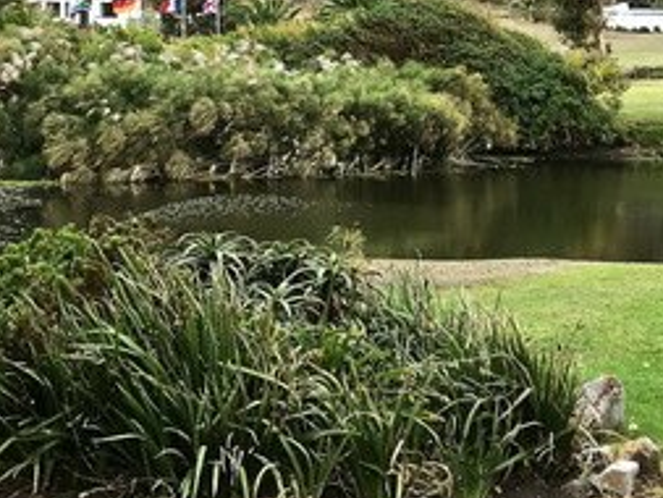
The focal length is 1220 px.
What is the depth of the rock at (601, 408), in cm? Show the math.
Endpoints: (601, 375), (601, 434)
True size ≈ 32.2 cm
Apparent size = 434 - 375 = 59 px
Distance = focal length × true size / apparent size = 1220 × 32.2 / 59 = 665.8 cm
